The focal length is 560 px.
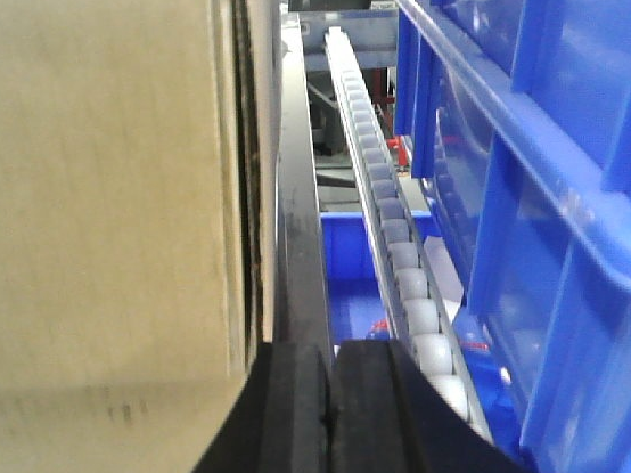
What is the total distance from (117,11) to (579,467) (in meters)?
0.279

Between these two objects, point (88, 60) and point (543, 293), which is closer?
point (88, 60)

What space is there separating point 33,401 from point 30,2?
0.407 ft

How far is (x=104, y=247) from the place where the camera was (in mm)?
154

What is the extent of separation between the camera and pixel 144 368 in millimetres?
179

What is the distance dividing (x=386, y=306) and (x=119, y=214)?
0.328m

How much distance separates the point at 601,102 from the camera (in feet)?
0.730

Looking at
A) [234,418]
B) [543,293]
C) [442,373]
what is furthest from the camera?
[442,373]

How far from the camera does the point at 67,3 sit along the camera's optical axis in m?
0.120

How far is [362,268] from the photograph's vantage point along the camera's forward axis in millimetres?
1209

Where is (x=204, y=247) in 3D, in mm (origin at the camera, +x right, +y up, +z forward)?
(-31, -3, 156)

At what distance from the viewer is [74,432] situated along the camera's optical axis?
0.194m

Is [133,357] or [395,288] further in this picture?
[395,288]

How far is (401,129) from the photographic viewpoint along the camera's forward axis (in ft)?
2.076

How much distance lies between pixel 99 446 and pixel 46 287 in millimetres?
72

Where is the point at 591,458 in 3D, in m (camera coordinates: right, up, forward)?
(0.131, -0.106, 0.270)

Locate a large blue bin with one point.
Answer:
[550,200]

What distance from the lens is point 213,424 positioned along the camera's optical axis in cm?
19.7

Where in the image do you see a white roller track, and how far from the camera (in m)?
(398,257), 0.473 m
